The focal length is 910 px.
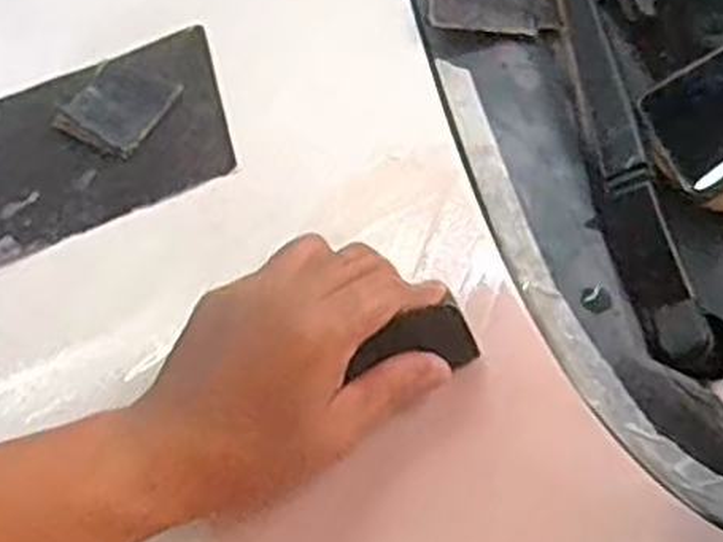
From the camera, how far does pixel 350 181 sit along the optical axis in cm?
52.1

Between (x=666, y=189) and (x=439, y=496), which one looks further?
(x=666, y=189)

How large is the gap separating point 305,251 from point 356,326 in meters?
0.052

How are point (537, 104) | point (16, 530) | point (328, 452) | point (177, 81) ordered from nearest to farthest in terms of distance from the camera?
point (16, 530) < point (328, 452) < point (537, 104) < point (177, 81)

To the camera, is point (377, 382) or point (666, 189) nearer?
point (377, 382)

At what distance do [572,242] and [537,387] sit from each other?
0.289 ft

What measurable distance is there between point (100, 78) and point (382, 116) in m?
0.201

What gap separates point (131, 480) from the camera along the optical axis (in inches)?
14.56

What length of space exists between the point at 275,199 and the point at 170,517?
0.201 meters

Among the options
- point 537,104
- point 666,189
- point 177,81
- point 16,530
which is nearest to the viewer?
point 16,530

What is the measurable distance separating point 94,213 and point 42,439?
0.202 metres

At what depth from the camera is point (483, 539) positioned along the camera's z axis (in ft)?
1.314

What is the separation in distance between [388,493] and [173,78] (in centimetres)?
31.8

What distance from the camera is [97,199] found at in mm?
561

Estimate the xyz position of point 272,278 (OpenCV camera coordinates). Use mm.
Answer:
(-39, 3, 414)

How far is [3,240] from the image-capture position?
0.561m

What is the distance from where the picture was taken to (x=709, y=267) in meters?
0.453

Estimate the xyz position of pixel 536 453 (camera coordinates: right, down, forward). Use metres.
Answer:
(0.080, 0.083, 0.413)

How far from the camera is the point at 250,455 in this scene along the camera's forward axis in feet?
1.261

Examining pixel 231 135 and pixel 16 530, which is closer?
pixel 16 530

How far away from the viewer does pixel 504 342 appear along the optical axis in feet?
1.433

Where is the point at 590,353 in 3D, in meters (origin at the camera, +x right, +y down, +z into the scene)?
(0.110, 0.039, 0.430)

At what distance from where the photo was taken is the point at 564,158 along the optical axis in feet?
1.663
